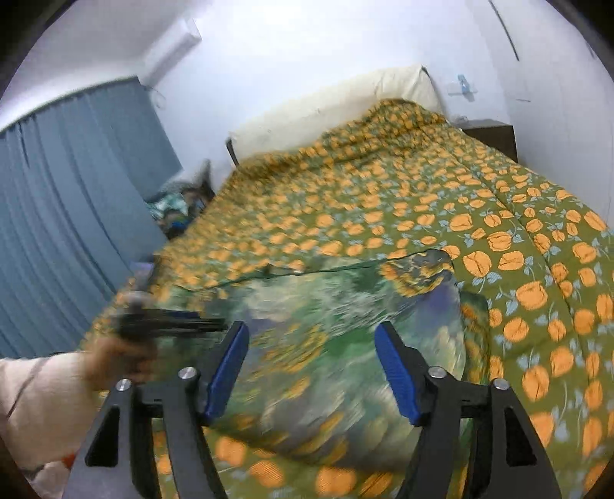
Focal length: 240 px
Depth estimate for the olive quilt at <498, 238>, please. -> 0.31 m
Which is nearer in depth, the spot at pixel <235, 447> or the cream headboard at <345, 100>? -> The spot at pixel <235, 447>
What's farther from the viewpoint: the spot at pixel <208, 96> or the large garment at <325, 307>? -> The spot at pixel <208, 96>
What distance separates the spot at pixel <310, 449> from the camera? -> 0.17 m
